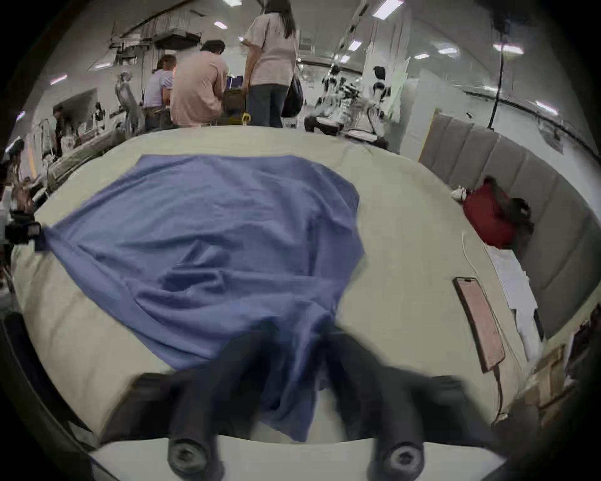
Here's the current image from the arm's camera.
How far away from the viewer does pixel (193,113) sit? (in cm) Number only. 98.1
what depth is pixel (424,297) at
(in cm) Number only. 19.0
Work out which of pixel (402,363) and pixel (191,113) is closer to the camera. pixel (402,363)
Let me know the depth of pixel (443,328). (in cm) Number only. 15.8
